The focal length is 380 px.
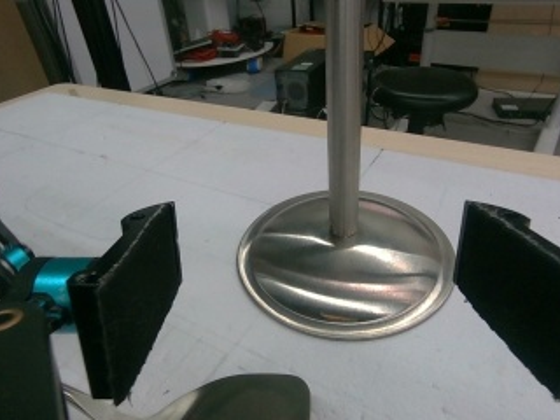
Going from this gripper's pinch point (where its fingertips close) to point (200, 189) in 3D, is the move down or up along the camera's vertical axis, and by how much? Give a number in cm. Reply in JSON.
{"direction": "up", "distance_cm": 2.5}

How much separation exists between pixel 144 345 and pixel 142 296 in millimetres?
10

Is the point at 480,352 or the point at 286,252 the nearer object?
the point at 480,352

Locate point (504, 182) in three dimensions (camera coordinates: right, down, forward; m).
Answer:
(0.189, -0.023, 0.318)

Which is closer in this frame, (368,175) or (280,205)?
(280,205)

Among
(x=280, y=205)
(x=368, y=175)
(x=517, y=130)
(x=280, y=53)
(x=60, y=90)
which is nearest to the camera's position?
(x=280, y=205)

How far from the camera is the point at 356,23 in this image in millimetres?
185

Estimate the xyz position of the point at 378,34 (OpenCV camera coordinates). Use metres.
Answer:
(0.635, -1.129, 2.433)

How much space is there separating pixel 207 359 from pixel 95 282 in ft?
0.512

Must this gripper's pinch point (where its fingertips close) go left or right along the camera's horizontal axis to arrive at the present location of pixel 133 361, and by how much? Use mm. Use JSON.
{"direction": "left", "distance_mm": 37}

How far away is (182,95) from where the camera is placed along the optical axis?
8.355 ft

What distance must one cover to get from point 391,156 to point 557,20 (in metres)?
1.812

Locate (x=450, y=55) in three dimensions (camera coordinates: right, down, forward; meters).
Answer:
(0.788, -0.716, 1.751)

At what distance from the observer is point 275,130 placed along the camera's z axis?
1.474ft

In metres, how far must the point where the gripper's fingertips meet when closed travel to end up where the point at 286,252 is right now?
0.151

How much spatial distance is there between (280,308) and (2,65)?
1.894m

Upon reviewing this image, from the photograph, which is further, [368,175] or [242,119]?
[242,119]

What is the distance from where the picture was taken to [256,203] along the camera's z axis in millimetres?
323

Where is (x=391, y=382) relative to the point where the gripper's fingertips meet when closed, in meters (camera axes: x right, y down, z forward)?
(0.047, 0.079, 0.075)

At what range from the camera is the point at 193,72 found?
2.879m

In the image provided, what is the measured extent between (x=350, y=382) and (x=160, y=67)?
2.668 metres

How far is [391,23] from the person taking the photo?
2.614 meters

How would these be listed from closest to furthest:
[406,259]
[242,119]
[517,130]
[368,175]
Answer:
[406,259] → [368,175] → [242,119] → [517,130]

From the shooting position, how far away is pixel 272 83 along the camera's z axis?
2.611m

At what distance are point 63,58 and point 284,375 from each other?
153.7 cm

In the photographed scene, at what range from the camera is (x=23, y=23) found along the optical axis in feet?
5.290

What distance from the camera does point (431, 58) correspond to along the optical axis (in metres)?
1.795
